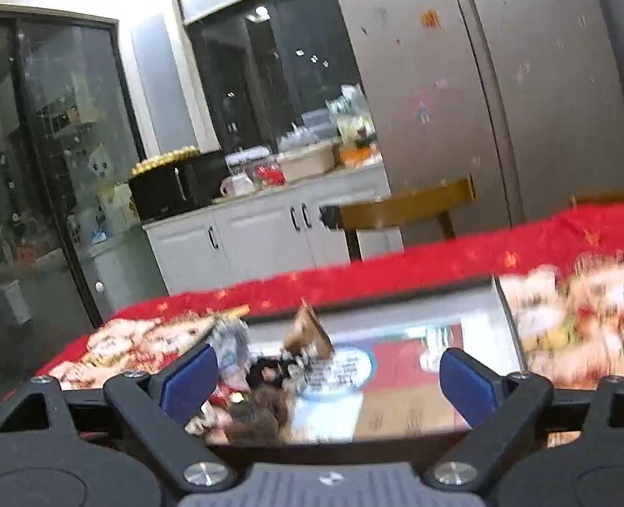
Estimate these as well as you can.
Okay, how far behind pixel (3, 114) does pixel (132, 169) sit? -> 0.87 metres
For the log: distance between pixel (8, 27) and pixel (241, 31)? -> 1.36 metres
Please report the distance between the lens and pixel (572, 67). -> 1.16 metres
How far away does pixel (8, 27) sit from the point where this was shot? -> 1.51 metres
How far from pixel (382, 126) is pixel (3, 114)? -> 1.72 metres
Check whether pixel (241, 31) lies at a greater depth than pixel (592, 383). -> yes
camera to pixel (382, 126) distance pls -> 1.42 metres
Quick check: how far is pixel (132, 169) from pixel (592, 383)? -> 2.60 metres
